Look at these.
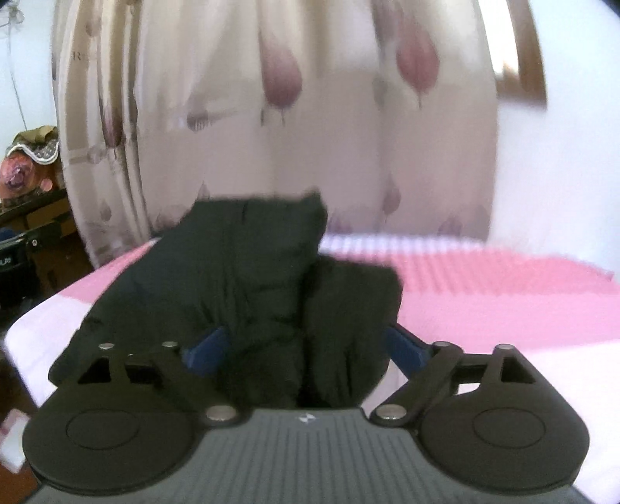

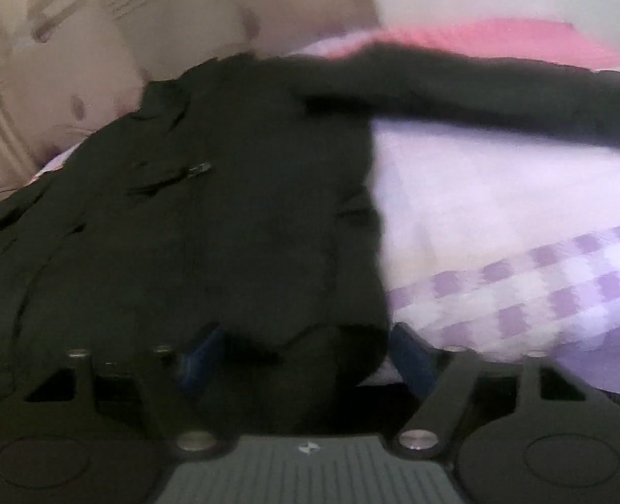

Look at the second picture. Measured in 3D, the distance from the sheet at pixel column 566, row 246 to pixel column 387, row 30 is 23 inches.
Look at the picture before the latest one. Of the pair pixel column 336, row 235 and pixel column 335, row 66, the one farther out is pixel column 336, row 235.
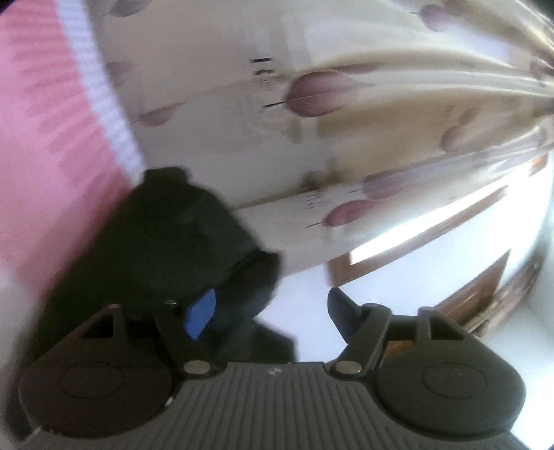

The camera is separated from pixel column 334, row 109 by 17 inches.
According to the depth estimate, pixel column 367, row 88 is 16 inches from the camera.
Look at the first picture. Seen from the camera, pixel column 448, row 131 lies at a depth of 18 inches.
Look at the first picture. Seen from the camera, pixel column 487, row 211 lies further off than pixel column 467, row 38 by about 6 inches.
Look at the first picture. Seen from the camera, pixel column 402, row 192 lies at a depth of 22 inches.
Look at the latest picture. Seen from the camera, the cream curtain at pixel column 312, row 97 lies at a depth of 16 inches.
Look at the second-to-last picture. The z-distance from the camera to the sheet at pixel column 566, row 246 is 7 inches.
